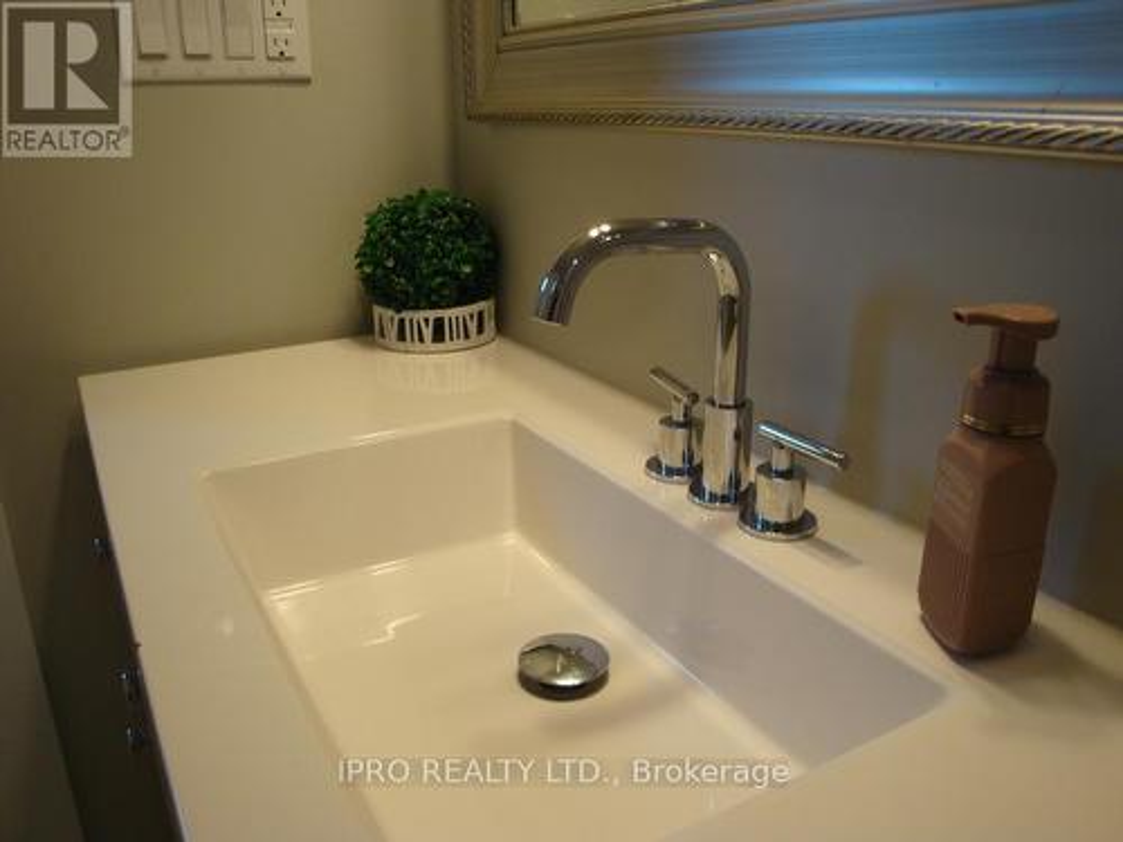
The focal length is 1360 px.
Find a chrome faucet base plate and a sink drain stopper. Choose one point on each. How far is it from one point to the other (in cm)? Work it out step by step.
Chrome faucet base plate: at (778, 528), depth ≈ 86.7 cm
Sink drain stopper: at (562, 665), depth ≈ 92.0 cm
Offset in the image plane ≈ 16.8 cm
Depth offset = 92.0 - 86.7 = 5.3 cm
Straight-line distance = √(offset in the image plane² + depth offset²) = √(16.8² + 5.3²) = 17.6 cm
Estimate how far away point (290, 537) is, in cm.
103.2
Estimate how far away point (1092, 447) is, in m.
0.748
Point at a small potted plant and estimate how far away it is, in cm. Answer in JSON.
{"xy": [430, 272], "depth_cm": 123.0}
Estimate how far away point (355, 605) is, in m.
1.010
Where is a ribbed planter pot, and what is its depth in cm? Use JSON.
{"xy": [434, 328], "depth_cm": 126.5}
